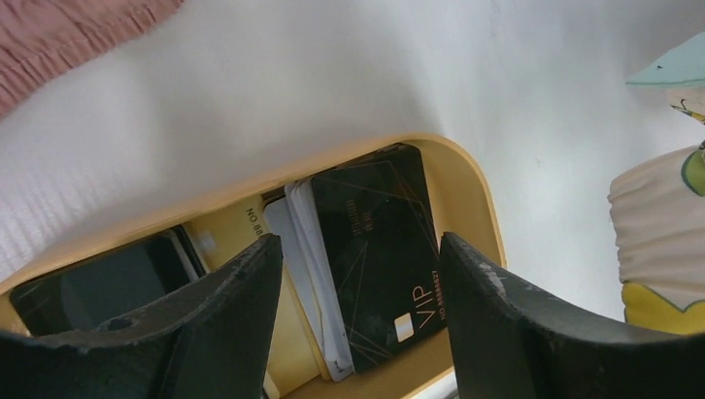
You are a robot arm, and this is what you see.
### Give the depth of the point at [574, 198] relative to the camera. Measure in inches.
9.9 in

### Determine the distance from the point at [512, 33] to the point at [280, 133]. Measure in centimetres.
13.7 cm

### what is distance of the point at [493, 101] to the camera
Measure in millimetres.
220 mm

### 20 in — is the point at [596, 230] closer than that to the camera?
yep

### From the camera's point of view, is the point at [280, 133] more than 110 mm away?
yep

